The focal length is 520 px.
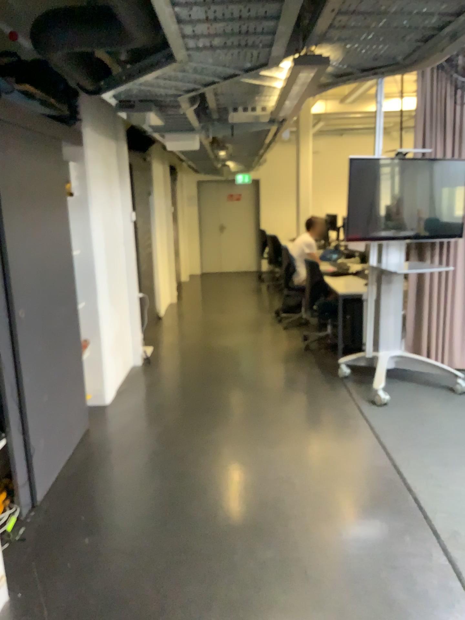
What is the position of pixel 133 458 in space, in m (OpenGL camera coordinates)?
(-0.62, -0.97, -3.28)

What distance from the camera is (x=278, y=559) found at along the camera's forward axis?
7.65 feet

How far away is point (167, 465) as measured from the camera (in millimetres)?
3172

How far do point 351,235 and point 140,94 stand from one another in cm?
214

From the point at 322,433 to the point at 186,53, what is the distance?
8.34ft

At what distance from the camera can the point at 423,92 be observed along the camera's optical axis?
14.3 feet

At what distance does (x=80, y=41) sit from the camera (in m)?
2.01

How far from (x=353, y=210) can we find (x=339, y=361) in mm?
1444

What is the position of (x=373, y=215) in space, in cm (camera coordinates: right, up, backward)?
(111, 69, -408)

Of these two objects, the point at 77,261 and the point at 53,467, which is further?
the point at 77,261

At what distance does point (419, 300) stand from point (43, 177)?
335cm

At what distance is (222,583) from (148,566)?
1.15 ft

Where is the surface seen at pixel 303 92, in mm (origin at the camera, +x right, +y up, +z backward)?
(376, 1113, -2742)

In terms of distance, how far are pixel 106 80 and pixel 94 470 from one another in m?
2.18

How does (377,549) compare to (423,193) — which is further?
(423,193)

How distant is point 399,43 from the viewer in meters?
2.05

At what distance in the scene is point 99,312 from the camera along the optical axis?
13.3ft

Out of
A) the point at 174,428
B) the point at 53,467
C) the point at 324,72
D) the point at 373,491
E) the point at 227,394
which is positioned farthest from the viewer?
the point at 227,394

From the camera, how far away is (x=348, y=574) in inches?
87.8

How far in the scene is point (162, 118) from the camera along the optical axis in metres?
3.32

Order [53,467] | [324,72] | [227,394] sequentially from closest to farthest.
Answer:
[324,72]
[53,467]
[227,394]

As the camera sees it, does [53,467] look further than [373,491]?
Yes

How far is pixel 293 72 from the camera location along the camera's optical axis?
2.31 metres
